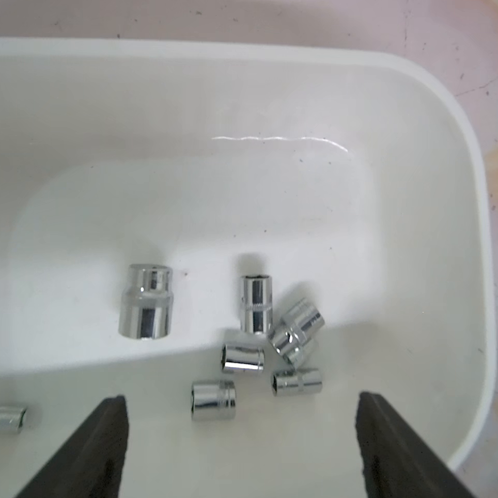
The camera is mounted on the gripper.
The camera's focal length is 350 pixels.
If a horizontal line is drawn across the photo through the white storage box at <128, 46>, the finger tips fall below it.
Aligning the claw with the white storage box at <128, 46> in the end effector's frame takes 3.7cm to the left and 8.4cm up.
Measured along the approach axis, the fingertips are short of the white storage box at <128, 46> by 6.3cm.
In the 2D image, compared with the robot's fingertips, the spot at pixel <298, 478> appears lower.
